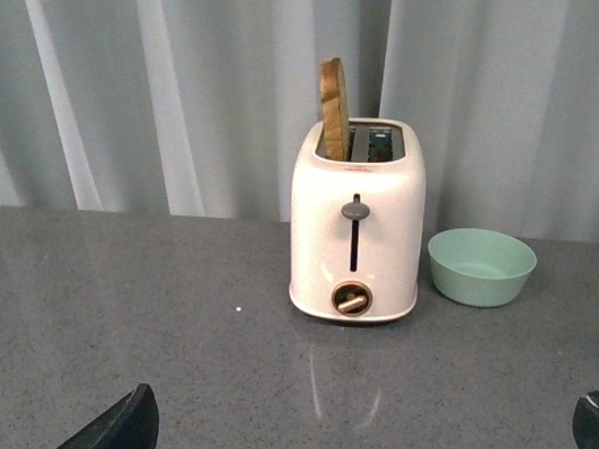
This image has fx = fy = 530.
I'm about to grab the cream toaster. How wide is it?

12.2 cm

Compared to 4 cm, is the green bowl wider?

yes

